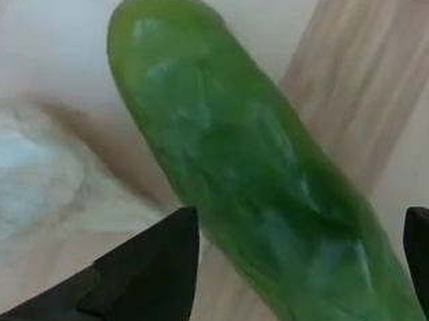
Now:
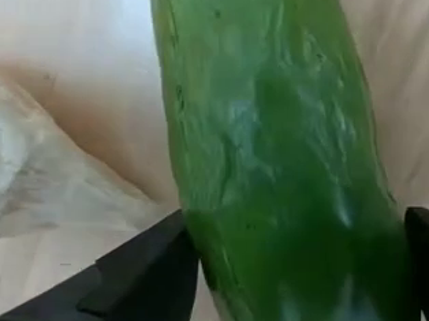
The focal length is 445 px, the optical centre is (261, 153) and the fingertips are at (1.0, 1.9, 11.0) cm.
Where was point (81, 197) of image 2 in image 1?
[113, 208]
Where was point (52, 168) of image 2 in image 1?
[95, 186]
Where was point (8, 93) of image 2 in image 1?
[62, 130]
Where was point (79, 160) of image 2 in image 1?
[111, 180]
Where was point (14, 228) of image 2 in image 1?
[63, 232]
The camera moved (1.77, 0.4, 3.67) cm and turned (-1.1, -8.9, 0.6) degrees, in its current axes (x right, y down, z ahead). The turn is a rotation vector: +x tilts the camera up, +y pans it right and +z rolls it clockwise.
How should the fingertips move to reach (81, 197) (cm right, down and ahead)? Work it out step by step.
Match in image 1: (113, 208)
Lens distortion: small
With the camera's turn undone = (113, 208) rotated by (1.1, 8.9, -0.6) degrees = (187, 199)
Disparity in x = 187 - 81 = 106 px
Pixels from centre = 187 - 261 = -74 px
Depth = (focal length · move right - pixels from centre · move ahead) / disparity = (445 · 1.77 - (-74) · 3.67) / 106 = (787.65 - (-271.58)) / 106 = 1059.23 / 106 = 10.0 cm
Right of the camera = (x - centre x) · depth / focal length = (81 - 261) · 10.0 / 445 = -4.0 cm
Down from the camera = (y - centre y) · depth / focal length = (197 - 153) · 10.0 / 445 = 1.0 cm
From the fingertips = (right, down, depth) - fingertips = (-4.0, 1.0, 10.0) - (1.0, 1.9, 11.0) = (-5.0, -0.9, -1.0) cm
Would closing now pinch that exact spot? no
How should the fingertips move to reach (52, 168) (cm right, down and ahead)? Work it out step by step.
Match in image 1: (95, 186)
Lens distortion: small
With the camera's turn undone = (95, 186) rotated by (1.1, 8.9, -0.6) degrees = (170, 177)
Disparity in x = 170 - 52 = 118 px
Pixels from centre = 170 - 261 = -91 px
Depth = (focal length · move right - pixels from centre · move ahead) / disparity = (445 · 1.77 - (-91) · 3.67) / 118 = (787.65 - (-333.97)) / 118 = 1121.62 / 118 = 9.5 cm
Right of the camera = (x - centre x) · depth / focal length = (52 - 261) · 9.5 / 445 = -4.5 cm
Down from the camera = (y - centre y) · depth / focal length = (168 - 153) · 9.5 / 445 = 0.3 cm
From the fingertips = (right, down, depth) - fingertips = (-4.5, 0.3, 9.5) - (1.0, 1.9, 11.0) = (-5.5, -1.6, -1.5) cm
Would closing now pinch that exact spot? no
